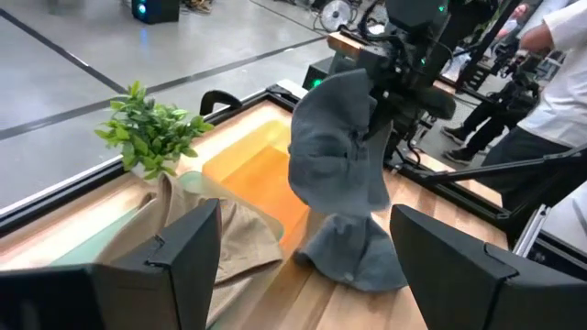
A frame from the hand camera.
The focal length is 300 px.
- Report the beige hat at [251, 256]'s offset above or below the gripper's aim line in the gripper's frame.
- Move the gripper 7.4 inches down.
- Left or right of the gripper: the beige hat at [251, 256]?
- I'm going with left.
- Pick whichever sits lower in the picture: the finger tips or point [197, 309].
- Point [197, 309] is lower in the picture.
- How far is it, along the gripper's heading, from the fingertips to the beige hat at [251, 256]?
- That'd be 9.1 inches.
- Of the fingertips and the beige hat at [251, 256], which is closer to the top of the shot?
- The fingertips are nearer the top of the shot than the beige hat at [251, 256].
